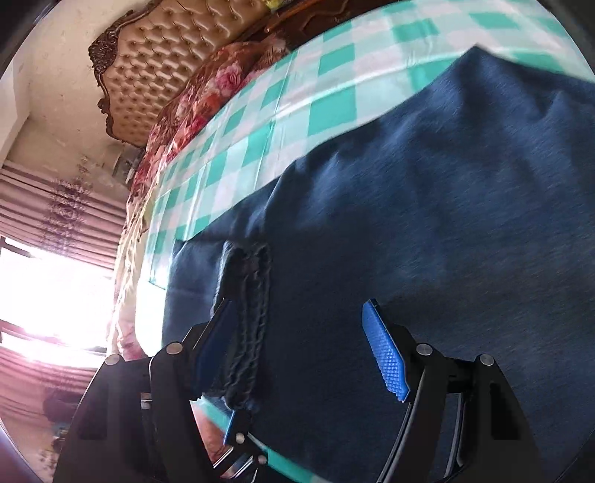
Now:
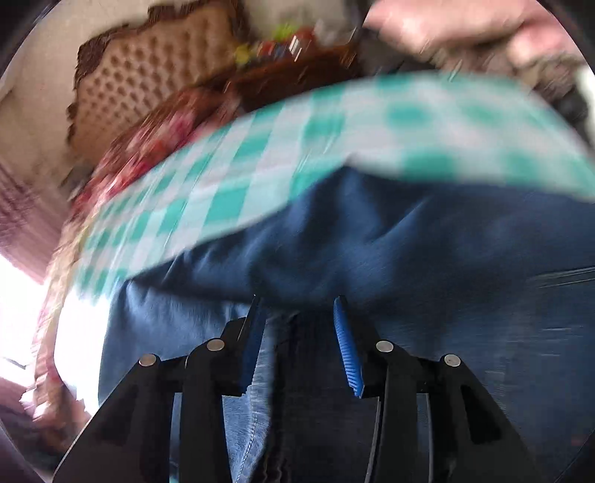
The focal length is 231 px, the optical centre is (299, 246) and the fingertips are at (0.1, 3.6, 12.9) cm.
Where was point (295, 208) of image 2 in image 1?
[438, 92]
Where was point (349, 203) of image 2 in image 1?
[495, 85]
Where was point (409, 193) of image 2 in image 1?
[545, 80]
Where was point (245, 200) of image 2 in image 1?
[357, 102]
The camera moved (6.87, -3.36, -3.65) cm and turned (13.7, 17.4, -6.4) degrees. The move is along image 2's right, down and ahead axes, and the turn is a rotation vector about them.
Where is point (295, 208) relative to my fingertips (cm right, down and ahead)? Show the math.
Match in image 1: (438, 92)
Lens distortion: too large to triangulate
Estimated depth ≈ 19.1 cm
Right of the camera = (x - centre x) · depth / focal length = (295 - 299) · 19.1 / 231 = -0.3 cm
Down from the camera = (y - centre y) · depth / focal length = (208 - 246) · 19.1 / 231 = -3.1 cm
Offset = (right, down, depth) - fingertips = (-0.3, -3.1, 19.1) - (0.1, 3.6, 12.9) = (-0.4, -6.7, 6.2) cm
Between the fingers? no
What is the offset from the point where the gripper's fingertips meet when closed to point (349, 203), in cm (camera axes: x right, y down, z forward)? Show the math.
Match in image 1: (495, 85)
Lens distortion: too large to triangulate
Estimated depth ≈ 16.8 cm
Right of the camera ≈ 3.7 cm
Down from the camera ≈ -3.3 cm
Offset = (right, down, depth) - fingertips = (3.7, -3.3, 16.8) - (0.1, 3.6, 12.9) = (3.6, -6.9, 3.9) cm
Between the fingers? no
